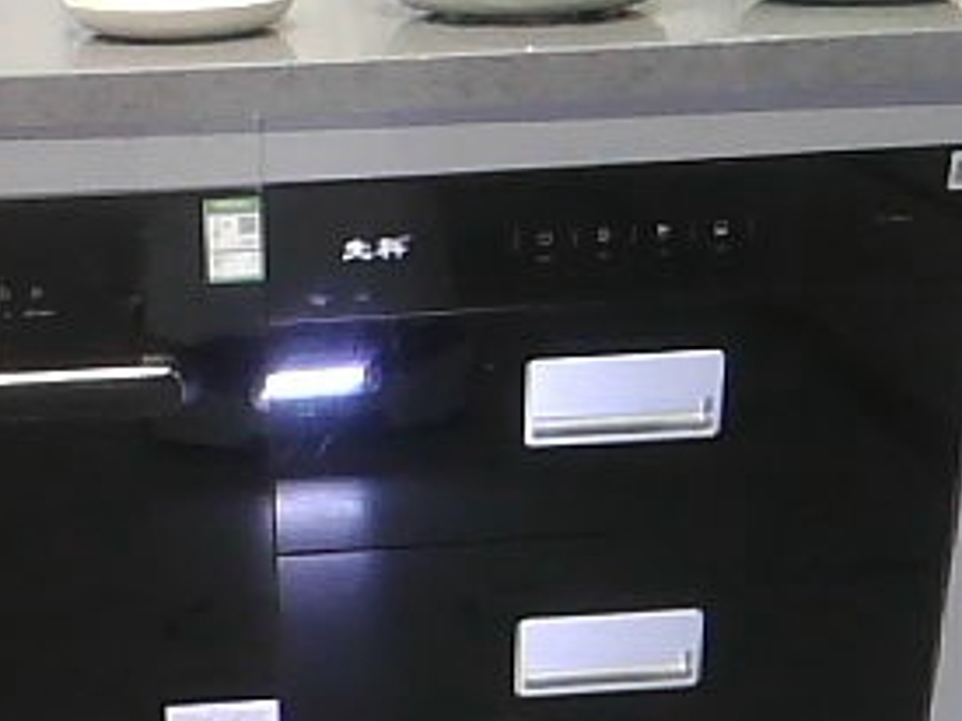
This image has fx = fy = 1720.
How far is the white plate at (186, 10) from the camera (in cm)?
138.4
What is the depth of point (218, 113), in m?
1.282
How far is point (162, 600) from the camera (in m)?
1.452
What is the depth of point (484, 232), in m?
1.341
